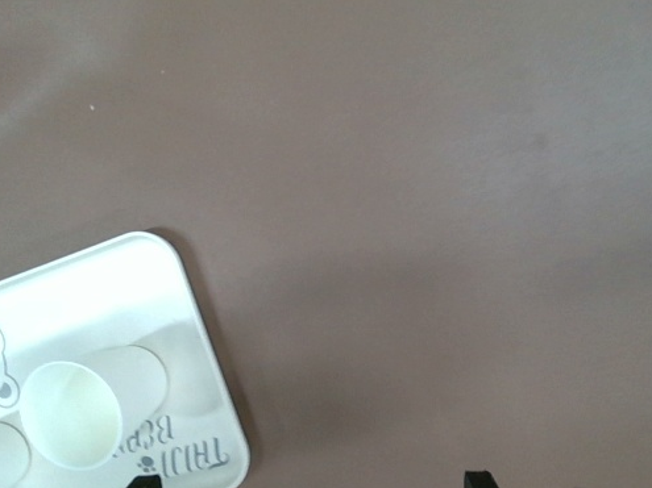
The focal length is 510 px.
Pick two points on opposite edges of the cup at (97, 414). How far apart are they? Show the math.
Real size ≈ 7.1 cm
Edges: (84, 357), (108, 459)
Size in the image = √((108 − 84)² + (459 − 357)²) = 105 px
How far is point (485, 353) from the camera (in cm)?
37.2
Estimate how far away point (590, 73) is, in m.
0.333
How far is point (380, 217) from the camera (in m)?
0.369
